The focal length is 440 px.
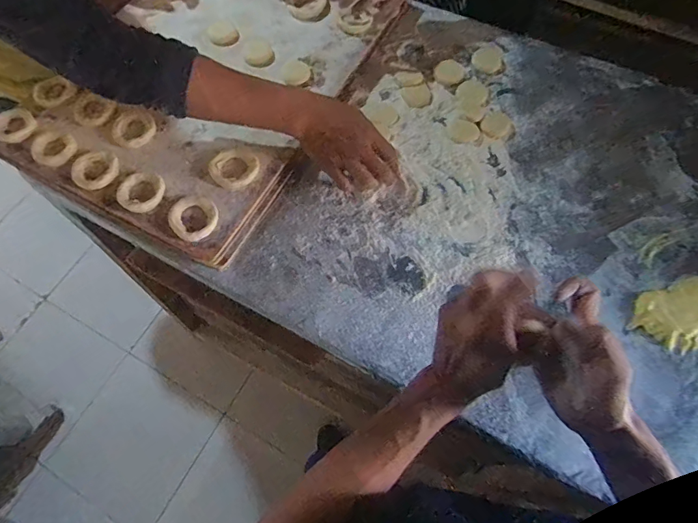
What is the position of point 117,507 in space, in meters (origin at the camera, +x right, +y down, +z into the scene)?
(-0.724, 0.769, 1.345)

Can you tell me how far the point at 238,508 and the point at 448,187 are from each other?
1243 mm

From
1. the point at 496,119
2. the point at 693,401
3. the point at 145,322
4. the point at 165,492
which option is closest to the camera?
the point at 693,401

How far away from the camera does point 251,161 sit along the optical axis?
2.047ft

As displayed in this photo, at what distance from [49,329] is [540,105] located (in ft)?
5.501

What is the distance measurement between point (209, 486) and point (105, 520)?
332 mm

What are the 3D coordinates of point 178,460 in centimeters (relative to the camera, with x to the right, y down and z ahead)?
(-54.7, 63.6, 138.5)

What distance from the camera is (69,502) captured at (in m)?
1.333

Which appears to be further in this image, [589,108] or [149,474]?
[149,474]

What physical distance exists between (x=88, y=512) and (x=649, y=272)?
1.600 m

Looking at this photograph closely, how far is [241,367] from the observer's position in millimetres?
1424

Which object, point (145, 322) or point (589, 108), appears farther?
point (145, 322)

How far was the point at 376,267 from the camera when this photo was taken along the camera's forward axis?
603 millimetres

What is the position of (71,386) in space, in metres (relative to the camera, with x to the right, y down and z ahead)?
(-0.949, 0.425, 1.462)

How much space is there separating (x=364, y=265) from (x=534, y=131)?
1.157 ft

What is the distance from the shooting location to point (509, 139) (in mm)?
703

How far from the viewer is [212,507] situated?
1353mm

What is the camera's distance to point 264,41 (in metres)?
0.736

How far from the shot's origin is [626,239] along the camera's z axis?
62.9cm

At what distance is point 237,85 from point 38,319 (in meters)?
1.456

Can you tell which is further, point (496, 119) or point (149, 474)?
point (149, 474)

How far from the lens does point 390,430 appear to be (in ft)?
1.330

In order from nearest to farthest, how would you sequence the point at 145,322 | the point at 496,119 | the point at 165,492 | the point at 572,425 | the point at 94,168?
the point at 572,425, the point at 94,168, the point at 496,119, the point at 165,492, the point at 145,322
